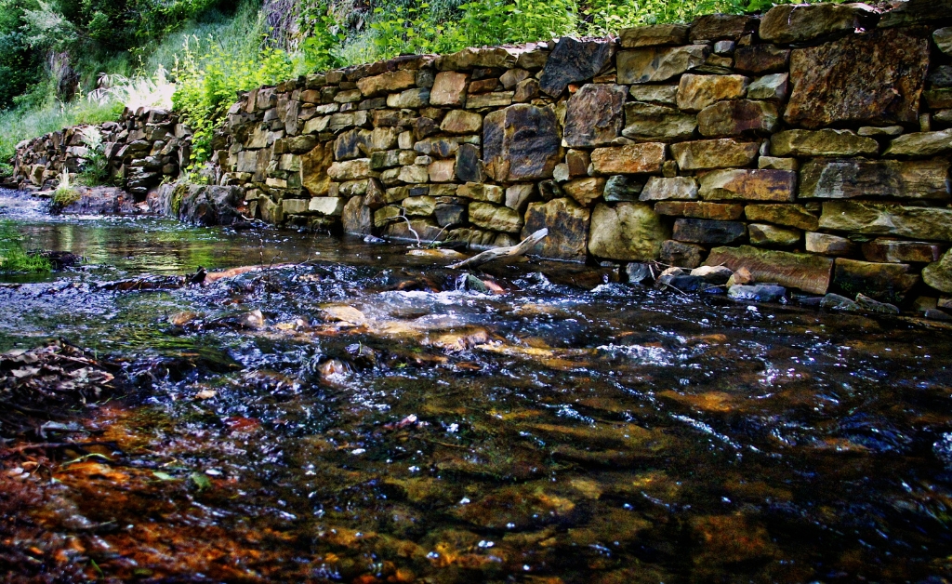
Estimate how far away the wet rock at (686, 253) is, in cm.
485.5
